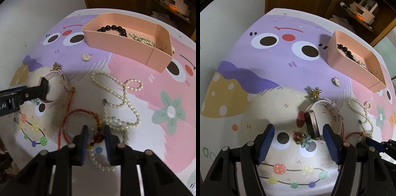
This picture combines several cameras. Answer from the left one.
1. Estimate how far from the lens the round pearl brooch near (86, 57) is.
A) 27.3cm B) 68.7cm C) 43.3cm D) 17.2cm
D
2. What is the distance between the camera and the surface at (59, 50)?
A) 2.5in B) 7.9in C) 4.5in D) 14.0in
B
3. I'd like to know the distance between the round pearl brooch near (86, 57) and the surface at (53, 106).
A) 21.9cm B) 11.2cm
B
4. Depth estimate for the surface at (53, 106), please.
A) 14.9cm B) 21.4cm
A
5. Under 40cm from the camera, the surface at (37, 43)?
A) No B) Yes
B
